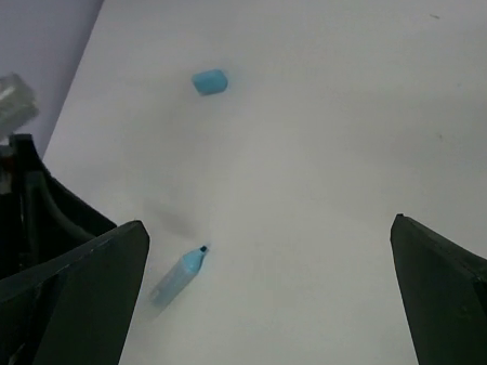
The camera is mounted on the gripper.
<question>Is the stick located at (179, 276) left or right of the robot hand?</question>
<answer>left</answer>
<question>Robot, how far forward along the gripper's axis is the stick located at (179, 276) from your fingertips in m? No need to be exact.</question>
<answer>0.12</answer>
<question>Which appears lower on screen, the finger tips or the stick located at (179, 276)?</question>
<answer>the stick located at (179, 276)</answer>
